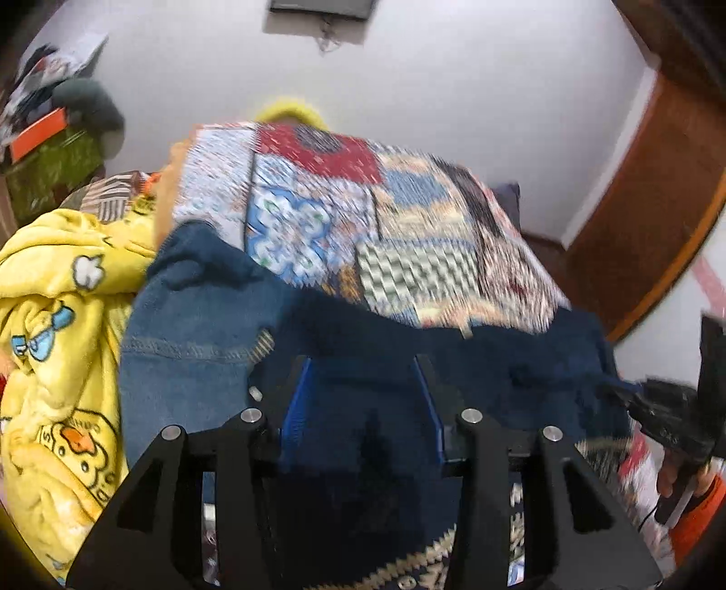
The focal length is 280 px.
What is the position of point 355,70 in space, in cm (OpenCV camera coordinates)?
(-3.6, -91.0, 87.5)

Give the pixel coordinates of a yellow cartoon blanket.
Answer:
(55, 327)

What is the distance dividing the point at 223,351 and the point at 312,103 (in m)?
1.117

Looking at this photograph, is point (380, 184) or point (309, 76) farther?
point (309, 76)

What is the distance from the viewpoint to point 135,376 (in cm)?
17.5

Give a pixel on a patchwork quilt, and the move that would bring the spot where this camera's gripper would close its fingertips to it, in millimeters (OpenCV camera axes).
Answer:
(363,218), offset (-1, -152, 300)

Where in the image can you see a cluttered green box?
[50, 168]

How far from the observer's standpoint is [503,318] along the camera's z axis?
0.313 metres

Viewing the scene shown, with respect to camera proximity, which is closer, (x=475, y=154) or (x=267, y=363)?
(x=267, y=363)

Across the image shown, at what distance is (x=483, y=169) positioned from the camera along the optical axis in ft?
4.337

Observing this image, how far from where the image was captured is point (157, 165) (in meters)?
0.967

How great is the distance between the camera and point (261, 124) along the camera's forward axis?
0.421 metres

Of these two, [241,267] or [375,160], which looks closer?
[241,267]

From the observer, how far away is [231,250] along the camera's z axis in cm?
26.9

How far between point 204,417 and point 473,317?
29.0cm

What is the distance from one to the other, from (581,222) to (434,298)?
2109 millimetres

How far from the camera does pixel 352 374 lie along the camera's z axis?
0.617 ft

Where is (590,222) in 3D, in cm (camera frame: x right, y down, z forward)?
(169.6, -52.7, 152.7)

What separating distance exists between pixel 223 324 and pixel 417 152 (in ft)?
1.811

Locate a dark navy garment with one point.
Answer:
(490, 359)

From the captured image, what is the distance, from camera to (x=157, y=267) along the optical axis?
0.768 ft
